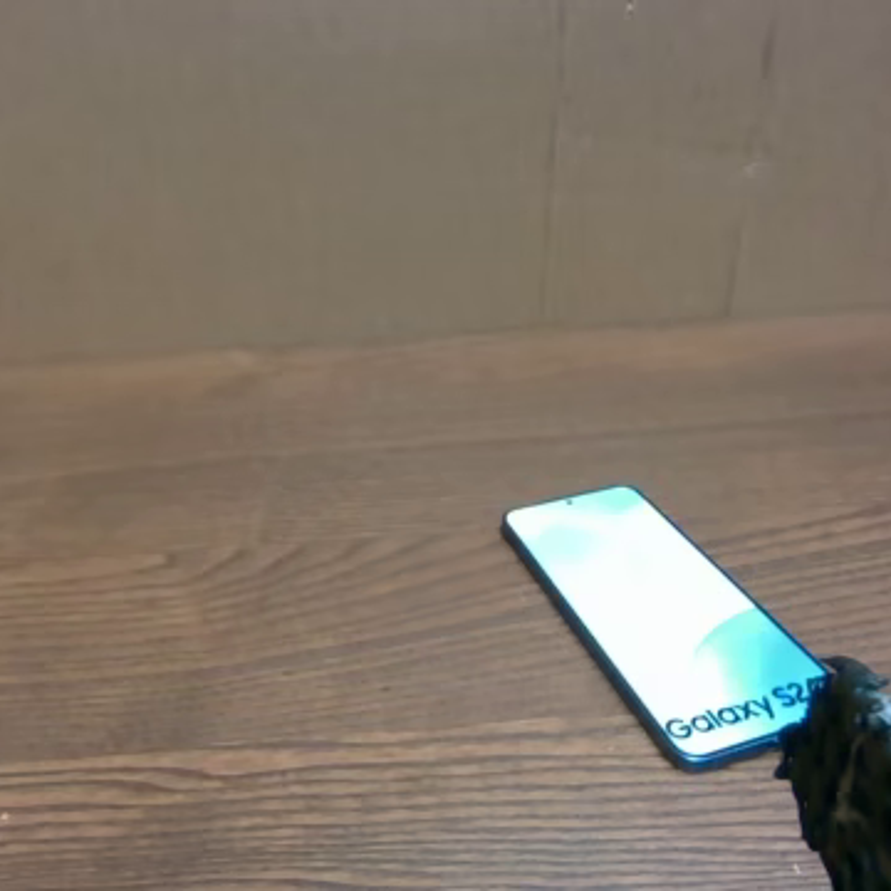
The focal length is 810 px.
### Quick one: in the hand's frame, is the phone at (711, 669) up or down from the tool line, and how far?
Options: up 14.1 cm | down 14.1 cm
down 14.1 cm

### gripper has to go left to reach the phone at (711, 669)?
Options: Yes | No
No

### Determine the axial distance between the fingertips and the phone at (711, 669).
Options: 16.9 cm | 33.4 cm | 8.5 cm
16.9 cm

